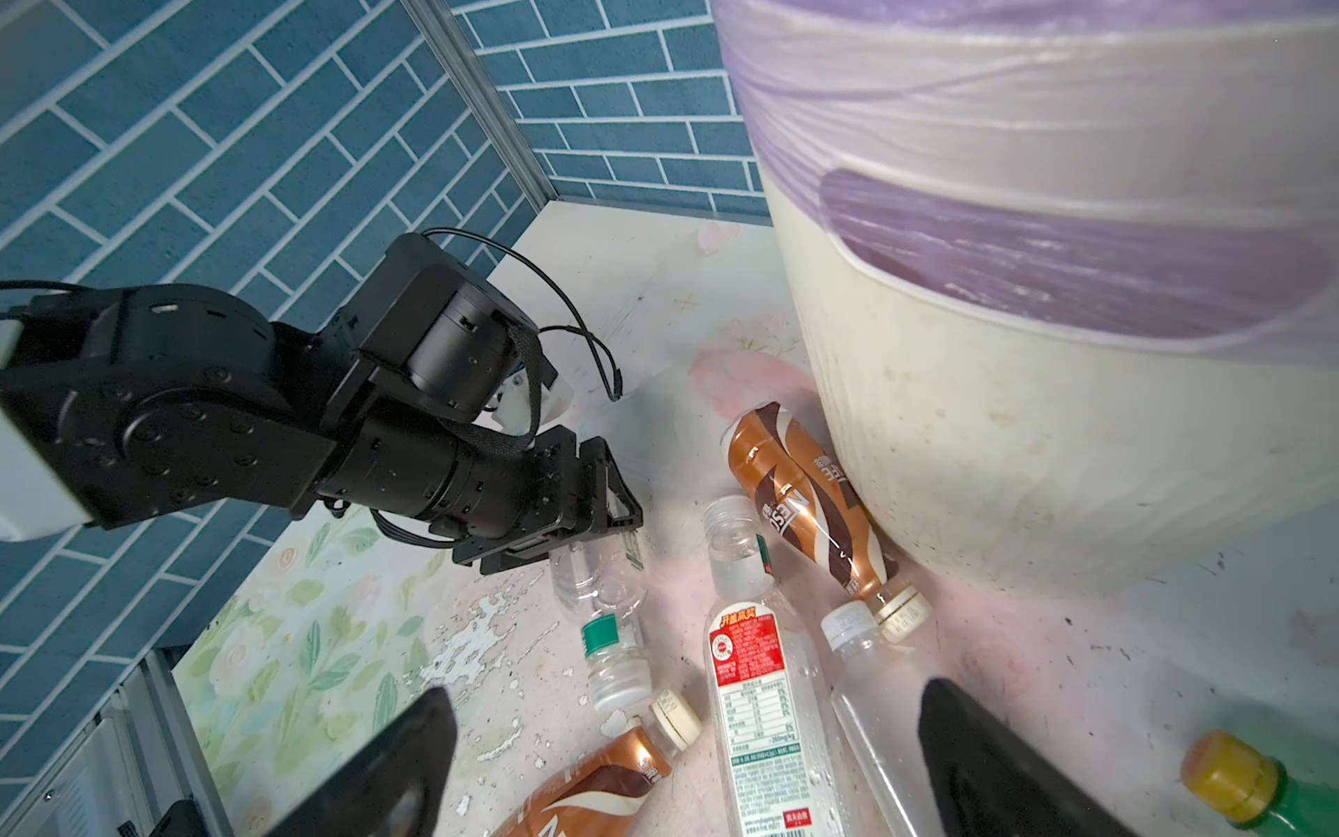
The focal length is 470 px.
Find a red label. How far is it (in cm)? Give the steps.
Location: (746, 643)
Opposite edges: (710, 652), (778, 637)
Size in pixels = √((778 - 710)² + (652 - 637)²) = 70 px
Real size ≈ 4.0 cm
Distance = focal length × real size / size in pixels = 470 × 4.0 / 70 = 26.9 cm
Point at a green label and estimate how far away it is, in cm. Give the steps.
Location: (792, 748)
Opposite edges: (730, 762), (800, 747)
Size in pixels = √((800 - 730)² + (762 - 747)²) = 72 px
Real size ≈ 3.8 cm
Distance = focal length × real size / size in pixels = 470 × 3.8 / 72 = 24.8 cm
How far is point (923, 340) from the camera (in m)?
0.13
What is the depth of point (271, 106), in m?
0.48
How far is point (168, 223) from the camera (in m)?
0.45
